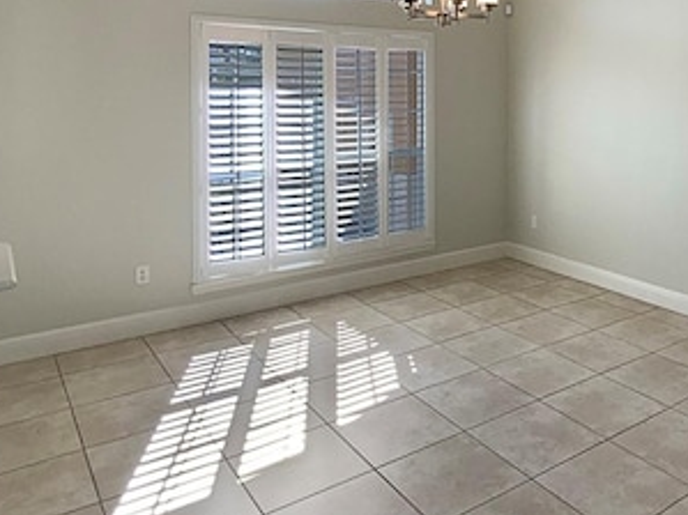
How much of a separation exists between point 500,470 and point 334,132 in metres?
3.15

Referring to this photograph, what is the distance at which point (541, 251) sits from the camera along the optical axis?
5943 millimetres

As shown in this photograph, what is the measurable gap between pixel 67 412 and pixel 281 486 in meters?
1.42

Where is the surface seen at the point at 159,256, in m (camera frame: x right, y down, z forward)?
(-1.16, -0.03, 4.95)

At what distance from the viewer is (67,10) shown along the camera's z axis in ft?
14.6

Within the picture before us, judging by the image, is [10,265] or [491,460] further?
[491,460]

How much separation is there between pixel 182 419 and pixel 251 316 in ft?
5.26

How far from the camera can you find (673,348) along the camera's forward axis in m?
3.95

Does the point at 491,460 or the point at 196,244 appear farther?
the point at 196,244

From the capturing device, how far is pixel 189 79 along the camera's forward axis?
4821 mm

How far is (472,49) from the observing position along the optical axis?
19.2ft

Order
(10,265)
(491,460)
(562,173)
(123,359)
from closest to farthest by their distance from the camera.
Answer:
(10,265)
(491,460)
(123,359)
(562,173)

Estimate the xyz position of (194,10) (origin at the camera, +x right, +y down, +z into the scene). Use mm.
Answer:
(-938, -1658, 4754)

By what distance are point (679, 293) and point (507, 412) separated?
2.04 meters

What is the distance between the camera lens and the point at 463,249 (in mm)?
6154

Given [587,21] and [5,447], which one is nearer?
[5,447]

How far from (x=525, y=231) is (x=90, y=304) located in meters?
3.54

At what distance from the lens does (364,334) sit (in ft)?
15.3

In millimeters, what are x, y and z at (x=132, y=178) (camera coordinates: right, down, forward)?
(-1294, -532, 4778)

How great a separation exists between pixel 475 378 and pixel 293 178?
220 centimetres

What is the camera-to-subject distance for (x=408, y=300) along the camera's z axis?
533 cm

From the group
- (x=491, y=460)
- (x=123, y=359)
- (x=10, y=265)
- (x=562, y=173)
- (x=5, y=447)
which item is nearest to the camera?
(x=10, y=265)

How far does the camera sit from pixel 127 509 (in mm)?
2940
